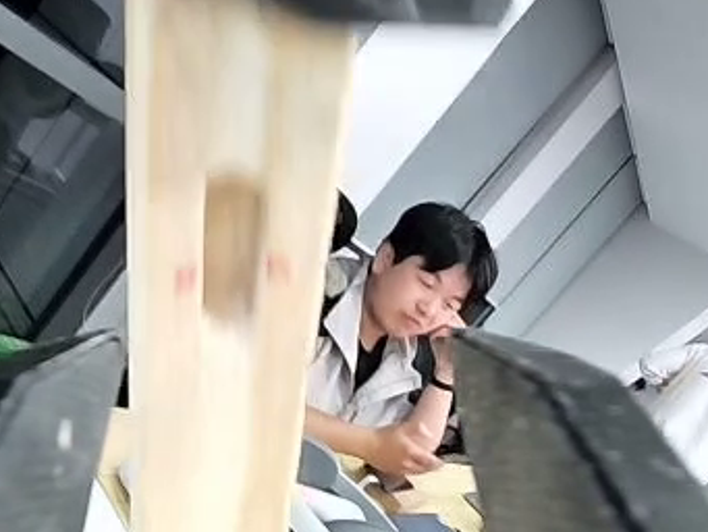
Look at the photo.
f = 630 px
1. Could you check if the spot at pixel x=150, y=416 is closer to the camera than 50 millimeters?
(1) No (2) Yes
1
2. depth from camera for the spot at pixel x=30, y=485
(1) 281 millimeters (2) 136 millimeters (3) 66 millimeters
3
3. Which is at less depth: the spot at pixel x=422, y=318 or the spot at pixel x=233, y=387?
(1) the spot at pixel x=422, y=318 (2) the spot at pixel x=233, y=387
2
4. Work out how far the spot at pixel x=48, y=474 is from the camera's viewpoint.
(1) 139 millimeters (2) 70 millimeters
2
5. Does the spot at pixel x=590, y=508 or the spot at pixel x=239, y=472 sit farther from the camera?
(1) the spot at pixel x=590, y=508 (2) the spot at pixel x=239, y=472
2
